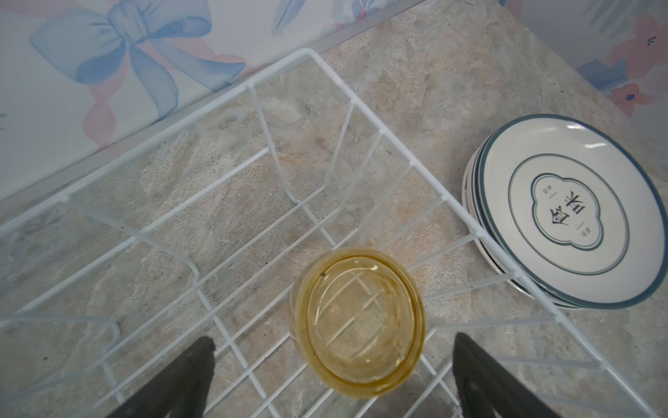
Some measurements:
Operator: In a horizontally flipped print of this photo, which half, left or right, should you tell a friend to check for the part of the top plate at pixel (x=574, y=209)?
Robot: Left.
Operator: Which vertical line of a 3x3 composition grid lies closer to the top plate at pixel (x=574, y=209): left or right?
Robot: Right.
